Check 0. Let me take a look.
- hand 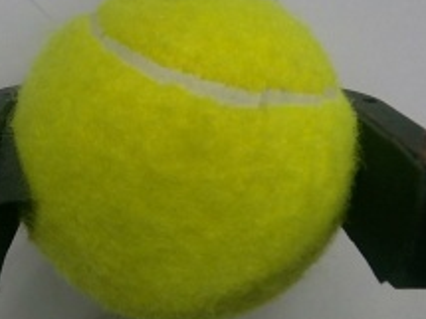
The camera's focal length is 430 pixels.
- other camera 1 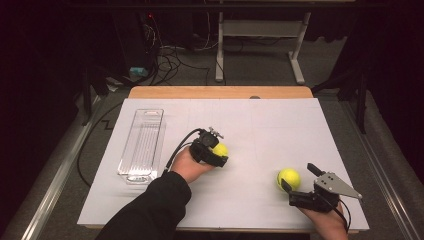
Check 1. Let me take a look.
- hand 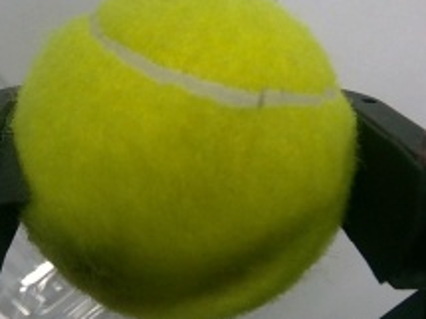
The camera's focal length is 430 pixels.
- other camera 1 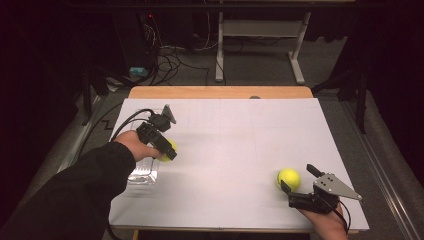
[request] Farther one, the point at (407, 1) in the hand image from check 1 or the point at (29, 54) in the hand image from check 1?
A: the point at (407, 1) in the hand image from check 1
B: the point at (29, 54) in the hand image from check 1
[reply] A
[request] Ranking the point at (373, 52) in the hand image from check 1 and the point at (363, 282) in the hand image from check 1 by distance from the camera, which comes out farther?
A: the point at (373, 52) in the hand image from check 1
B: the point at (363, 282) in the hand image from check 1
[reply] B
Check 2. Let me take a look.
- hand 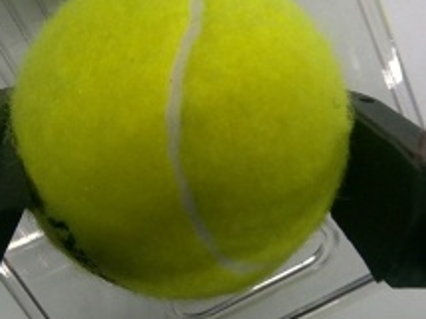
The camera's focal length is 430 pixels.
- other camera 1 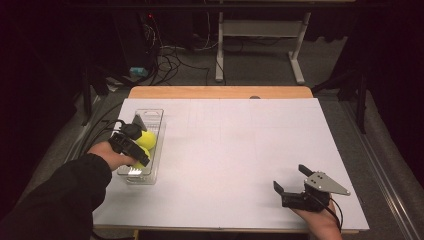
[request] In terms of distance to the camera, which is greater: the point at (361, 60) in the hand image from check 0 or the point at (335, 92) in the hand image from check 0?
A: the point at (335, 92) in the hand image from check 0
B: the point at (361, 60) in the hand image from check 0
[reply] B
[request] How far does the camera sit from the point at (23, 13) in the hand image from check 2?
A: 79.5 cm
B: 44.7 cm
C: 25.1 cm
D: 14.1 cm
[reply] D
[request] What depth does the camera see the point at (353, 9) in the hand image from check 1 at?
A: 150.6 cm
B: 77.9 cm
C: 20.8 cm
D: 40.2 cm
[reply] C
